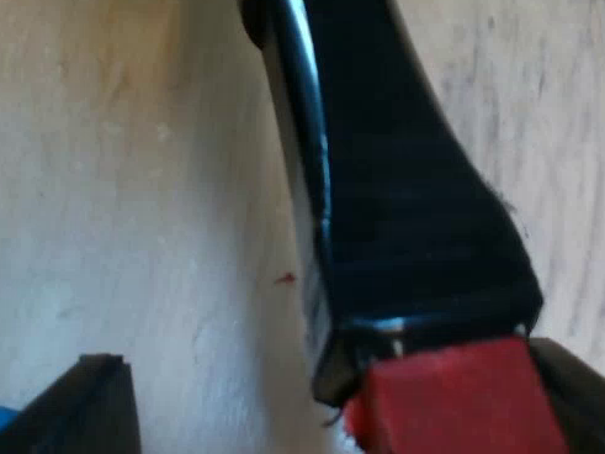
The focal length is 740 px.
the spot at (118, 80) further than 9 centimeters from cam Yes.
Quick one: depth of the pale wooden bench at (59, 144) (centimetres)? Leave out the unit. 20.4
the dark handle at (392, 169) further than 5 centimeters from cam Yes.
